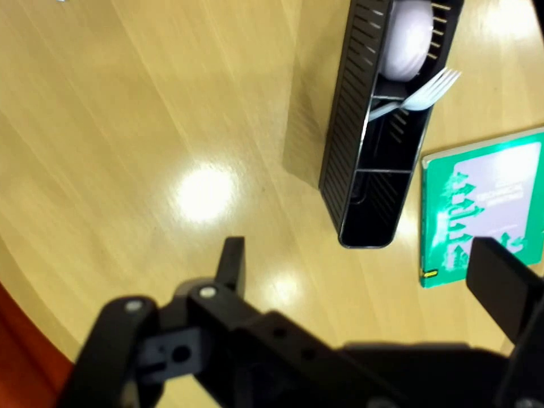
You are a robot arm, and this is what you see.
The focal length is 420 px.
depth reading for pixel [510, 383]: 0.074m
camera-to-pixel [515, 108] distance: 0.512m
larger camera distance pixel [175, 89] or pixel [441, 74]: Pixel [175, 89]
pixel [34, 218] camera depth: 0.488m
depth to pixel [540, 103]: 0.514m
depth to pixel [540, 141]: 0.529m
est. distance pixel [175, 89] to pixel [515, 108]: 0.409m
